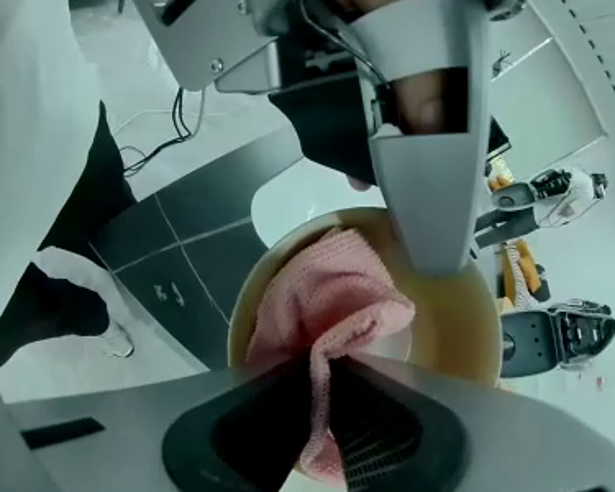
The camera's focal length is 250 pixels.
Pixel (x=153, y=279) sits 294 mm from the camera.
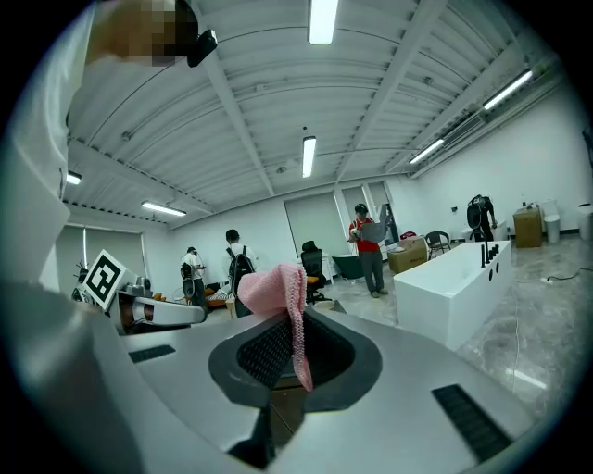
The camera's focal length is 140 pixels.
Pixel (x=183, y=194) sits 2497 mm from the camera.
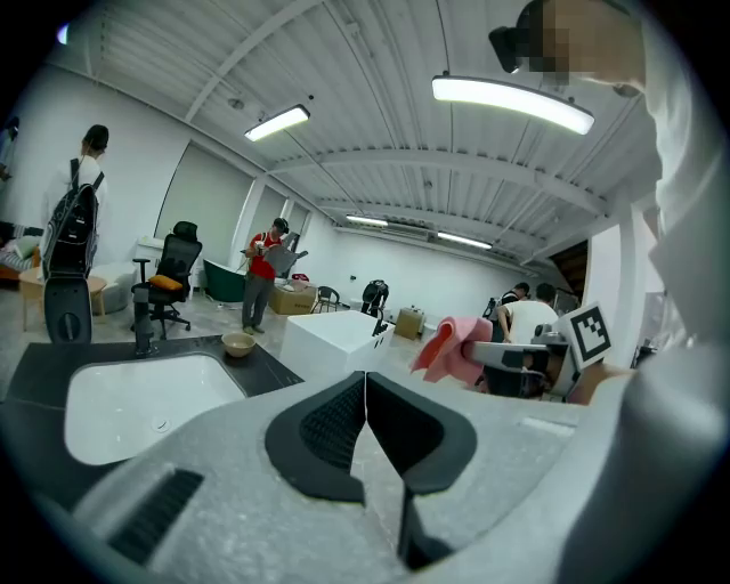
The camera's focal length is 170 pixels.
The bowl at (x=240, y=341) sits 536 mm from the camera.
